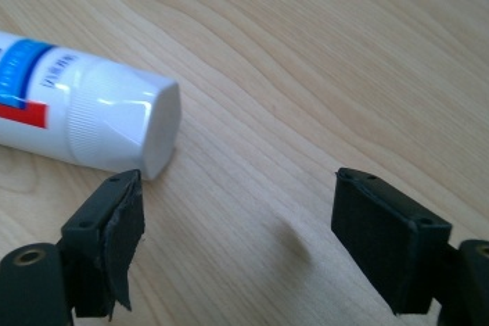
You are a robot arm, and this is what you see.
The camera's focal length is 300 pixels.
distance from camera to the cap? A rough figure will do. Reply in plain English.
From where the picture was taken, the cap is about 10 cm away.

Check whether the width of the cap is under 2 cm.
No

